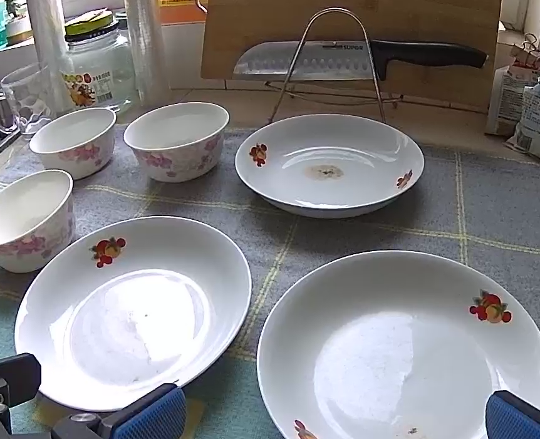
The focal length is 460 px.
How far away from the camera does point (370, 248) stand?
0.385 meters

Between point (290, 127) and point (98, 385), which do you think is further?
point (290, 127)

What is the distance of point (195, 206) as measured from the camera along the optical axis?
45.2cm

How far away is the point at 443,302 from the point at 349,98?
0.385 m

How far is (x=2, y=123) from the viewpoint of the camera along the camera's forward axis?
2.266ft

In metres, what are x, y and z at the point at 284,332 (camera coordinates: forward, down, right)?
(0.293, 0.072, 0.008)

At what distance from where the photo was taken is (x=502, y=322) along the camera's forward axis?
0.934ft

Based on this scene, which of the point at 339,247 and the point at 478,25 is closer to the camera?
the point at 339,247

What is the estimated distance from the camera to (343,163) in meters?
0.483

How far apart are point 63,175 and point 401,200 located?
1.074 ft

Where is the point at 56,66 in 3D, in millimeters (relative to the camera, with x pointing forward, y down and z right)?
(626, -235, -324)

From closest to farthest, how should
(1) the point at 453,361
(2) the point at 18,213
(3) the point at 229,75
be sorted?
1. (1) the point at 453,361
2. (2) the point at 18,213
3. (3) the point at 229,75

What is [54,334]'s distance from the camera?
322 millimetres

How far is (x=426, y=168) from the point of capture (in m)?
0.480

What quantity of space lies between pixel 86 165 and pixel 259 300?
27.9 centimetres

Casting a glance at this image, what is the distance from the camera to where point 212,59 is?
0.575 meters

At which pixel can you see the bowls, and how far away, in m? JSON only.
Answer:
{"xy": [23, 216], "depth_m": 0.427}

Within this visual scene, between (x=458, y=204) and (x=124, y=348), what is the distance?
1.068 feet
